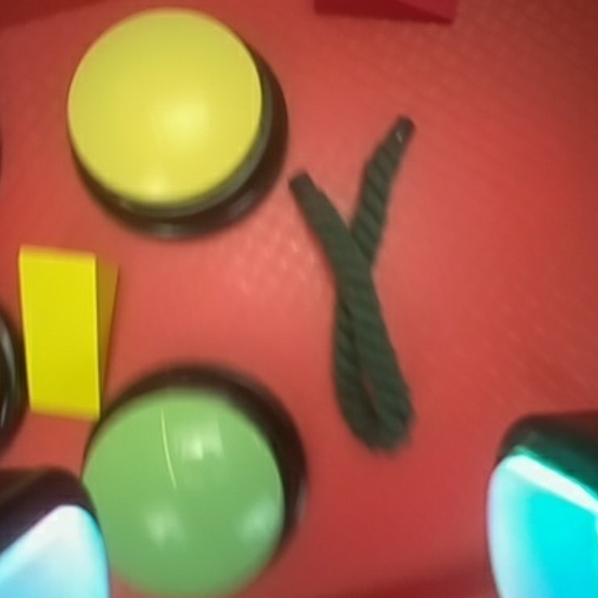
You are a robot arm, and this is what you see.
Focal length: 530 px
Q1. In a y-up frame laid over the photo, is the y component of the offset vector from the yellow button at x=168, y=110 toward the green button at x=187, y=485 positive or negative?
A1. Negative

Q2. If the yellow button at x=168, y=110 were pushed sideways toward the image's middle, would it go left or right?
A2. Right

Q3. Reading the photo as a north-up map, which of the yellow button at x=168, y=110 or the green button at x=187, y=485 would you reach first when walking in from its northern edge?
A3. The yellow button

